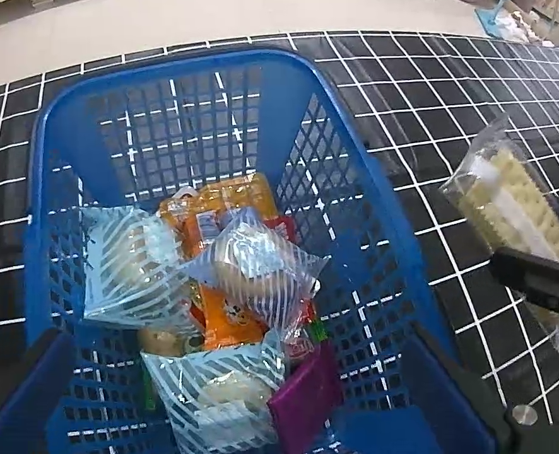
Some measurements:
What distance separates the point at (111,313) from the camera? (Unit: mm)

193 mm.

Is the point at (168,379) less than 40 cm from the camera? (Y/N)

Y.

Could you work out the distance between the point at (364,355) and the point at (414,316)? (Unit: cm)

6.7 cm.

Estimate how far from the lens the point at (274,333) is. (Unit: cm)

23.0 cm.

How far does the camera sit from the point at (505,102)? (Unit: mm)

455 mm.

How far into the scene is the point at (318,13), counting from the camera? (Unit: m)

1.252 m.

